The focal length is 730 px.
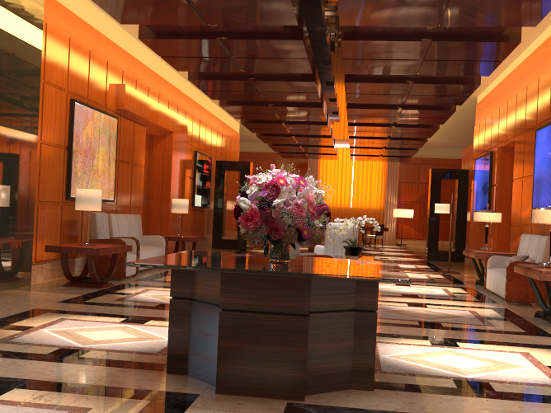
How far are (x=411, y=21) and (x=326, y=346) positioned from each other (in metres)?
4.97

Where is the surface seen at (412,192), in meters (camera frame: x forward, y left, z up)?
(31.40, -5.78, 0.59)

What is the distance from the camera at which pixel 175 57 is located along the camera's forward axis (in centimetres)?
1065

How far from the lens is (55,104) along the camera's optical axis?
9.89m

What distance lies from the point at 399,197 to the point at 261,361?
27.8 metres

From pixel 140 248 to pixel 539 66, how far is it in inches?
279

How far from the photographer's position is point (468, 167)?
2348cm

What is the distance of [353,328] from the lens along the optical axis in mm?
4542

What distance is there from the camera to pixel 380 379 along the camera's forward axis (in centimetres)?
487

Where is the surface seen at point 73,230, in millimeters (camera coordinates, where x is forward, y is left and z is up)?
(10731, 3000, -356)

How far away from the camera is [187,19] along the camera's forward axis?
334 inches

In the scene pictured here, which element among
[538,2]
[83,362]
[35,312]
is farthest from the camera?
[538,2]

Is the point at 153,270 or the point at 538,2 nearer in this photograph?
the point at 538,2

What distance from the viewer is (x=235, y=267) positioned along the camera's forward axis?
418cm

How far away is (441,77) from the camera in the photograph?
11.9 metres

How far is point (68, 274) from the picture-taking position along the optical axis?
9.21m

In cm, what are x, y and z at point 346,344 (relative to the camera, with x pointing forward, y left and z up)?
(451, -44, -85)

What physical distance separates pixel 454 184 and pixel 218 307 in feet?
91.9

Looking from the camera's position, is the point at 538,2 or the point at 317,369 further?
the point at 538,2

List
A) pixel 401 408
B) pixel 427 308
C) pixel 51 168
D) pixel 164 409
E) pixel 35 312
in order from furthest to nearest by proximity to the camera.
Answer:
pixel 51 168, pixel 427 308, pixel 35 312, pixel 401 408, pixel 164 409

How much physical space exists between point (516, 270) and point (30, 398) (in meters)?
6.44

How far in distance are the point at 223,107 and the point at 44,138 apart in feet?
21.1

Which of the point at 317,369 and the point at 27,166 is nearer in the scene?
the point at 317,369
